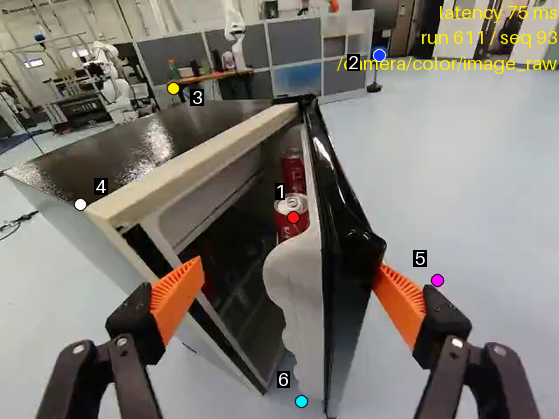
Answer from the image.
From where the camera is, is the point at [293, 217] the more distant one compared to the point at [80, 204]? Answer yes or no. yes
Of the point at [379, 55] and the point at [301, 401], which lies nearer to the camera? point at [301, 401]
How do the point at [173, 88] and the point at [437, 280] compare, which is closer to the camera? point at [437, 280]
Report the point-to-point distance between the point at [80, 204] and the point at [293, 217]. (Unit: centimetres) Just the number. 38
